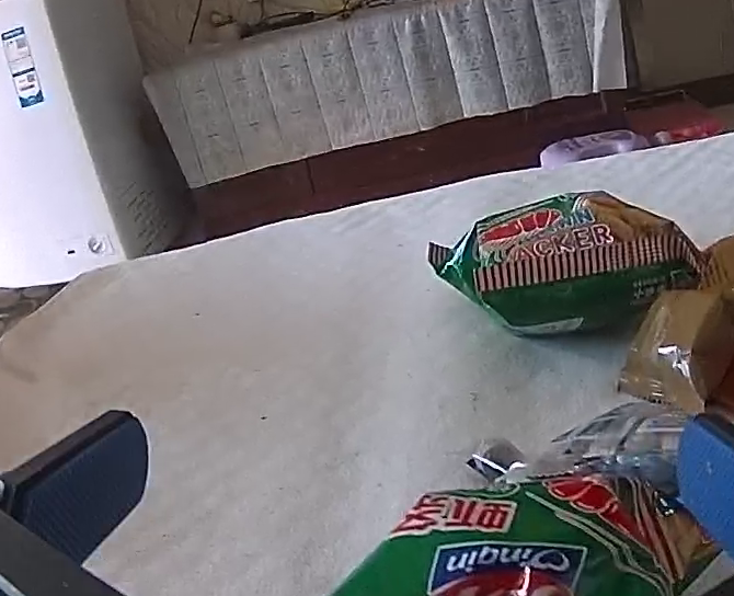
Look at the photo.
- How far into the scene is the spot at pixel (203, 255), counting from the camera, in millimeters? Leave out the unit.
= 696
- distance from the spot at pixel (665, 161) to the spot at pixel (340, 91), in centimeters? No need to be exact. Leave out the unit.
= 153
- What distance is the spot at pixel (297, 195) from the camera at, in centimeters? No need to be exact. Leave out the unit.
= 220
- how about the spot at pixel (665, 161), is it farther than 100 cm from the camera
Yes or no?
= No
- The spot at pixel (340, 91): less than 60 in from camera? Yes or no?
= No
